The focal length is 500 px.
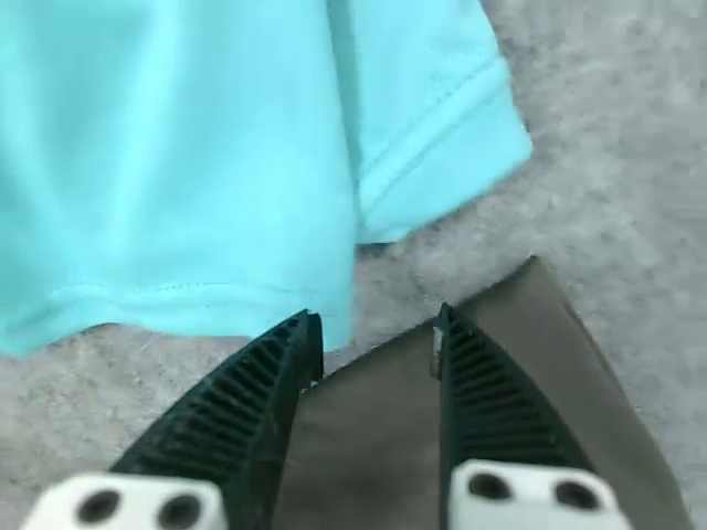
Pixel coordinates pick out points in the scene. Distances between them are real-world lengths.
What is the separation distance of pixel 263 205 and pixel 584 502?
0.376 feet

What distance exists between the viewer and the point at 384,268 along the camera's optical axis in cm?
18.2

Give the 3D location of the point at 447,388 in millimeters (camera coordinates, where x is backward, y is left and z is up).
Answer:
(-100, -20, -26)

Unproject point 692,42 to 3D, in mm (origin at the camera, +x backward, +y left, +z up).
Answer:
(-147, -101, 63)

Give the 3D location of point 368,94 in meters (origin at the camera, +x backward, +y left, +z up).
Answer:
(-0.141, -0.006, 0.046)

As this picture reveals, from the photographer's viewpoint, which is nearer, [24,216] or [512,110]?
[512,110]

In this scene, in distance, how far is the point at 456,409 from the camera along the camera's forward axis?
9.4cm

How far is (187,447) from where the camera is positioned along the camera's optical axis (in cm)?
8.7

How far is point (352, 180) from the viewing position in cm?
14.9

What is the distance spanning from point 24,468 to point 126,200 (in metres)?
0.156

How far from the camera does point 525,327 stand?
177mm

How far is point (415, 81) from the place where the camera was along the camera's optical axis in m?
0.138

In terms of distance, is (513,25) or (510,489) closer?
(510,489)

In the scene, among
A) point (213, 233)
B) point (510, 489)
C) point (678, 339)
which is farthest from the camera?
point (678, 339)

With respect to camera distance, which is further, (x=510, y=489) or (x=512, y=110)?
(x=512, y=110)

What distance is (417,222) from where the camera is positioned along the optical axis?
0.152 metres

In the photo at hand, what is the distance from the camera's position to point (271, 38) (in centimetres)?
13.7

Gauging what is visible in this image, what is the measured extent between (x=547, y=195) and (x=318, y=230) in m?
0.078

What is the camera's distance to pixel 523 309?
17.6cm

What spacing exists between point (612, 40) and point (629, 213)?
0.187ft

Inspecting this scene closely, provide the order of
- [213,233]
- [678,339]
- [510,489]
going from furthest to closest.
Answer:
[678,339] → [213,233] → [510,489]

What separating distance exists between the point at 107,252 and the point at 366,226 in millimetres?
87

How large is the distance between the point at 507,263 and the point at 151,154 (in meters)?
0.124
